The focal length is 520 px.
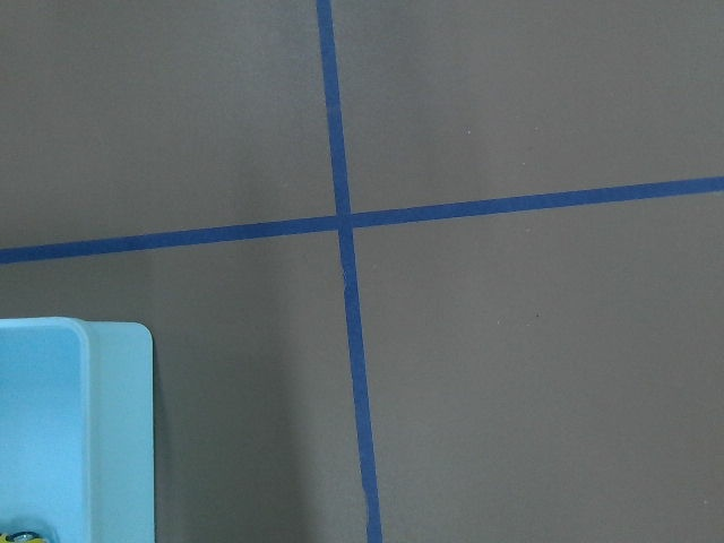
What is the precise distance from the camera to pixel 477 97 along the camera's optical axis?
37.5cm

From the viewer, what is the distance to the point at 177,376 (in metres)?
0.364

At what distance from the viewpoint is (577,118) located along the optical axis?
1.228ft

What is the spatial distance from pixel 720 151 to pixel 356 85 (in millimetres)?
265

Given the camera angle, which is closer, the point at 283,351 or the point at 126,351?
the point at 126,351

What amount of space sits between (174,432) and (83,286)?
0.397 ft

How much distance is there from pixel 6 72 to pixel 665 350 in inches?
20.09

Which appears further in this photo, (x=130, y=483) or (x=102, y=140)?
(x=102, y=140)

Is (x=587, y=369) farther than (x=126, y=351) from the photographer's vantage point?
Yes

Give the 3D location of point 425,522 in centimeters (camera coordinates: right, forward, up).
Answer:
(4.4, 36.1, -17.5)

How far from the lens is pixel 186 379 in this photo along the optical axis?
364 millimetres

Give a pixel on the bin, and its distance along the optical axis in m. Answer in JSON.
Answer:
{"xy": [114, 430], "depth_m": 0.289}

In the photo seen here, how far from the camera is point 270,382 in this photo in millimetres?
364

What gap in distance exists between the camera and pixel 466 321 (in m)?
0.367

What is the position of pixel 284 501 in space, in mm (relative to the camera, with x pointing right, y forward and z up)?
(-54, 361, -161)

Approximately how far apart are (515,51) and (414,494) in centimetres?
32.3

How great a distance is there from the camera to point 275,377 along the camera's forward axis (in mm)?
365

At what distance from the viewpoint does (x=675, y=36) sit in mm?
378
